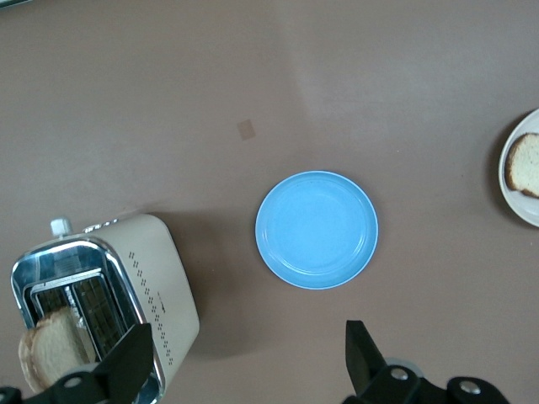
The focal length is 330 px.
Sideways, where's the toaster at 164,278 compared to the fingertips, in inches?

left 6.0 in

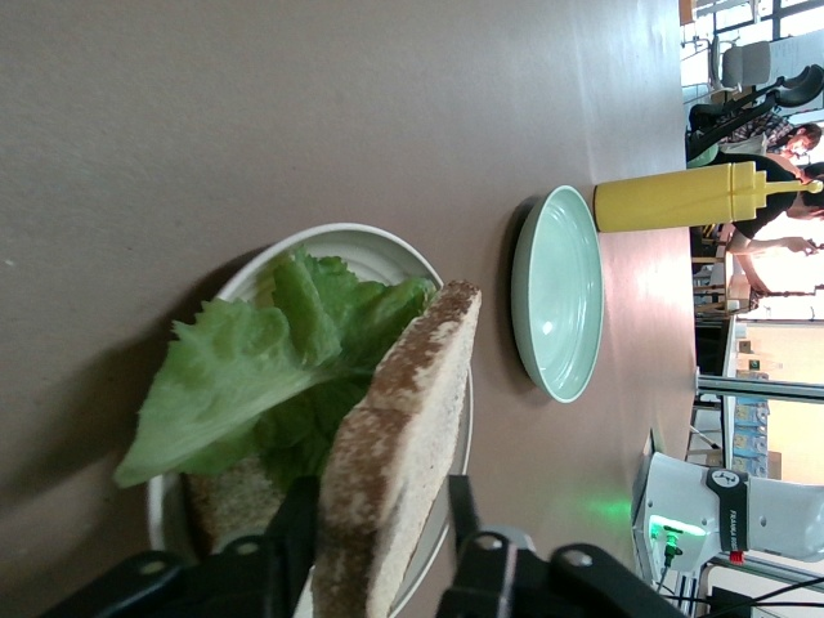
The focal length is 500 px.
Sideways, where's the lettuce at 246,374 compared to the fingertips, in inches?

left 1.9 in

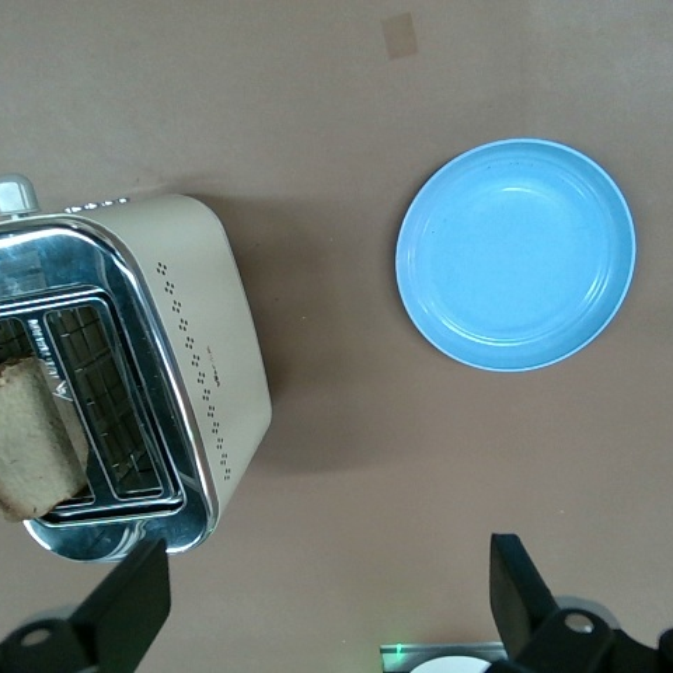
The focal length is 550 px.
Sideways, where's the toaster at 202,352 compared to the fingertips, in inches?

left 4.3 in

